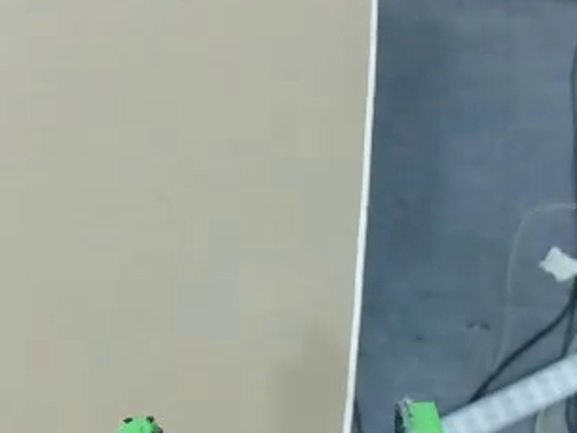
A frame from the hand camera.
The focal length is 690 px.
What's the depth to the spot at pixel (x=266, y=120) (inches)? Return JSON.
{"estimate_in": 13.0}
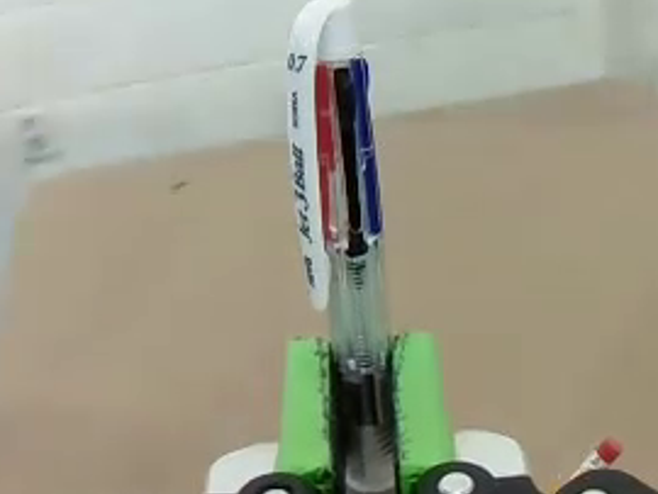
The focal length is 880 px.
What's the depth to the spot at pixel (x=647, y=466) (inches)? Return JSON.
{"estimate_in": 16.6}
